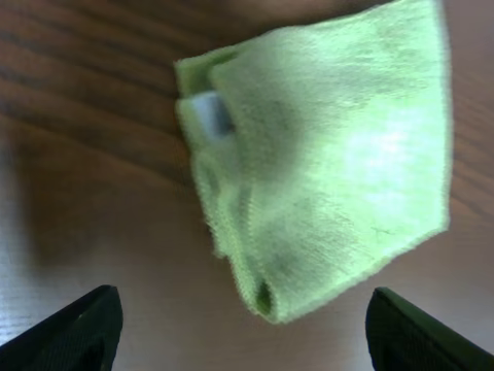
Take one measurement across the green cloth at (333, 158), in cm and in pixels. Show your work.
Physical size ≈ 12.3 cm
Endpoints: (300, 27), (364, 280)
Size in pixels = √((364 - 300)² + (280 - 27)²) = 261 px
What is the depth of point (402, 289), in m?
0.240
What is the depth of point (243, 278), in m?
0.150
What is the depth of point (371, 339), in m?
0.093
